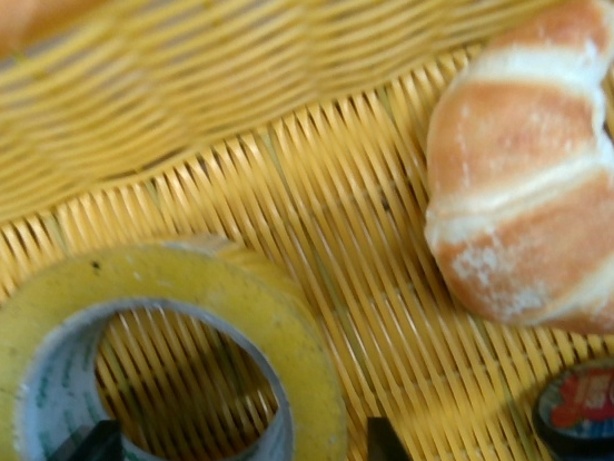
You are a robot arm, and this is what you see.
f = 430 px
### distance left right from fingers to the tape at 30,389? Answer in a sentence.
The left/right gap between the gripper fingers and the tape at 30,389 measures 63 mm left.

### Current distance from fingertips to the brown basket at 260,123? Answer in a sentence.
The distance from the fingertips to the brown basket at 260,123 is 112 mm.

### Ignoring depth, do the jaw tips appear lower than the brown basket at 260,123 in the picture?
Yes.

